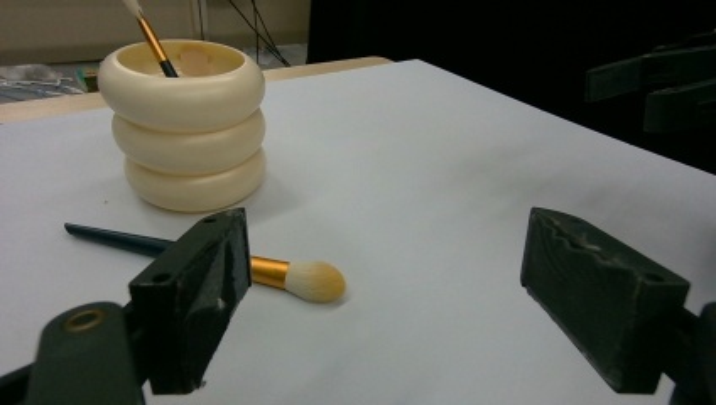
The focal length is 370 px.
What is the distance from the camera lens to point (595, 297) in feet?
0.238

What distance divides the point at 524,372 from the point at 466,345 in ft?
0.107

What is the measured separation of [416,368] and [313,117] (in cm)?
31.0

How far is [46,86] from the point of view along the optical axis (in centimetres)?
164.0

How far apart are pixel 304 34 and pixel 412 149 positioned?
1.568m

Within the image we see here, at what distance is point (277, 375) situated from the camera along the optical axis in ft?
0.585

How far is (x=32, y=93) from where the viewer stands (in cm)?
160.0

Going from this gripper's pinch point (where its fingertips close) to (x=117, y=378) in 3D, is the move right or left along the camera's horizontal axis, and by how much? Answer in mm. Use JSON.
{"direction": "left", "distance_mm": 43}

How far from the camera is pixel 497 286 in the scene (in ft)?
0.820

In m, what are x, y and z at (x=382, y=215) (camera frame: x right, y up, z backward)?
(0.021, -0.011, -0.295)

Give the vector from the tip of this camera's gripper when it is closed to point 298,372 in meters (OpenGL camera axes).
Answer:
(-0.040, -0.078, -0.069)

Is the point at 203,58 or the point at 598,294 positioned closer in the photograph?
the point at 598,294

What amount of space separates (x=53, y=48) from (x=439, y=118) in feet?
4.507

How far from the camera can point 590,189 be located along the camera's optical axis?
37.4 centimetres

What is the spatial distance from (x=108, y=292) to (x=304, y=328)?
4.32 inches

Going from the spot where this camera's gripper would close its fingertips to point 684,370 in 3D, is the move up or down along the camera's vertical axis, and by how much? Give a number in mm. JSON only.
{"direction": "down", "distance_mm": 21}

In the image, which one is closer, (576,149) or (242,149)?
(242,149)

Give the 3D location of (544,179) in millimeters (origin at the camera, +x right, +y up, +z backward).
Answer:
(196, 23, -379)

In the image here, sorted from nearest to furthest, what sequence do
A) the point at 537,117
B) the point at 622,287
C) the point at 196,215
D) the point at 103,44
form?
the point at 622,287 → the point at 196,215 → the point at 537,117 → the point at 103,44

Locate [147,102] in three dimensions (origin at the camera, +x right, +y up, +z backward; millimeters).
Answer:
(-122, 58, -212)

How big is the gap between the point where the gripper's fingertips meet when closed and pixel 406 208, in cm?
19.7

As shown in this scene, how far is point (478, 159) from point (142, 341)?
37.7 cm

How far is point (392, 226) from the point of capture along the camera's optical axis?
0.285 m

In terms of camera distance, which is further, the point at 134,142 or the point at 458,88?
the point at 458,88

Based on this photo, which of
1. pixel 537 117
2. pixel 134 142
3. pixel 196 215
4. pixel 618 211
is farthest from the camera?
pixel 537 117

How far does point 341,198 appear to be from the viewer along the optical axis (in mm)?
306

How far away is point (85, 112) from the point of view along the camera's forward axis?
362 millimetres
